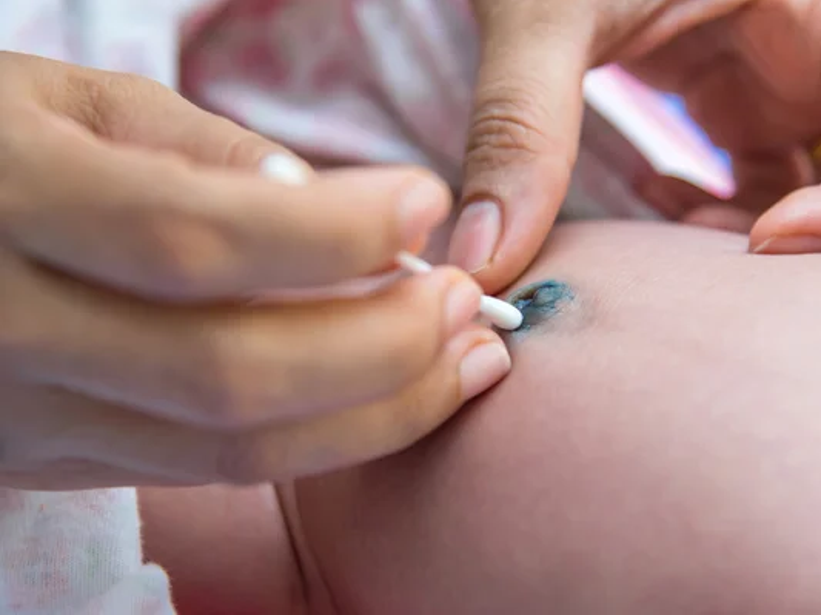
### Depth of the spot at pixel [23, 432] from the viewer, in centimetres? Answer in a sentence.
From the lens, the spot at pixel [23, 432] is about 24.1 centimetres away.

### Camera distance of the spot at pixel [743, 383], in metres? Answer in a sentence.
The camera is separated from the spot at pixel [743, 383] by 0.257 metres.

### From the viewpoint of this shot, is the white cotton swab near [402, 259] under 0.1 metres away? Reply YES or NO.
NO

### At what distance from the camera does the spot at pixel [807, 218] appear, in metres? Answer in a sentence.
The range from the camera to the spot at pixel [807, 218] is 0.319 metres.

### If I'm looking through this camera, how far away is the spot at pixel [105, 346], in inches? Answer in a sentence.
From where the picture was taken, the spot at pixel [105, 346] is about 8.6 inches away.

